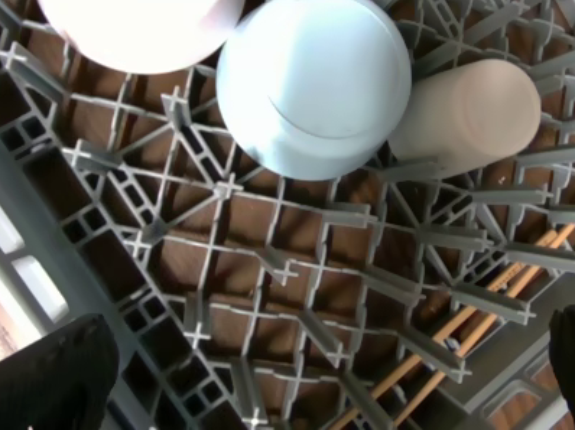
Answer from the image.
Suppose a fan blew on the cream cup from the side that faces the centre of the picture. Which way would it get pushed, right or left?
right

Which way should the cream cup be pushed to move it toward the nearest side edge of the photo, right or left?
right

